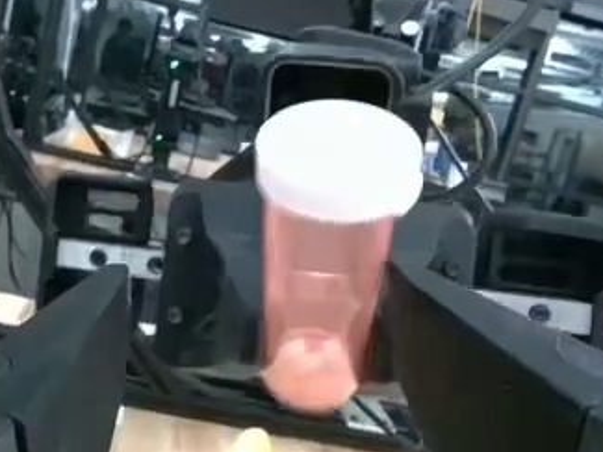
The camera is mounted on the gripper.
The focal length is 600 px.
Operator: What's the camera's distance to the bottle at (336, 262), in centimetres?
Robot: Roughly 10.1cm from the viewpoint.
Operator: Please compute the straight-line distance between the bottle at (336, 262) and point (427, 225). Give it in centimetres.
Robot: Best guess: 8.7cm.
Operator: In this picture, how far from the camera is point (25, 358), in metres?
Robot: 0.067m from the camera.
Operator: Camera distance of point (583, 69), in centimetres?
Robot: 476.3cm.
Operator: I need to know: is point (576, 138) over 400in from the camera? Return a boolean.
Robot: false
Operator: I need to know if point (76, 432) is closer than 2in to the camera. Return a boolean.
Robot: false
